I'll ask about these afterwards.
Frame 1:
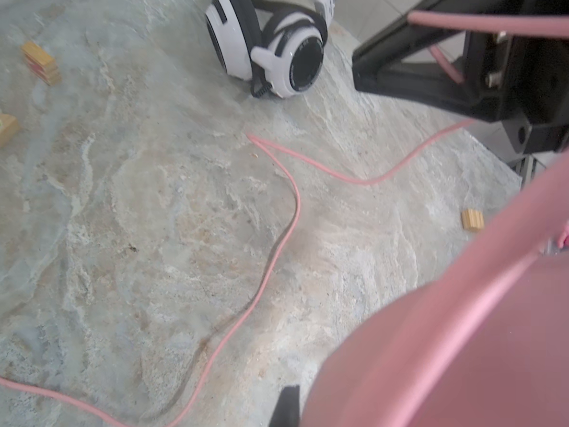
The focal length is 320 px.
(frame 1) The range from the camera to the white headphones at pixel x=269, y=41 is 0.40 m.
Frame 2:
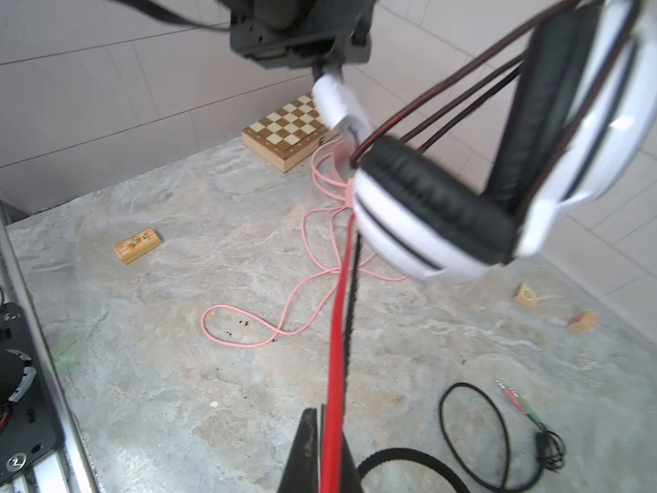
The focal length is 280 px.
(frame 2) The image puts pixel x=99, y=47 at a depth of 0.43 m.
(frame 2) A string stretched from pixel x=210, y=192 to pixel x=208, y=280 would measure 0.18 m.
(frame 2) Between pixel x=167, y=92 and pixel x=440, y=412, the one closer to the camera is pixel x=440, y=412.
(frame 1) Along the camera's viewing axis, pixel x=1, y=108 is 0.35 m out.
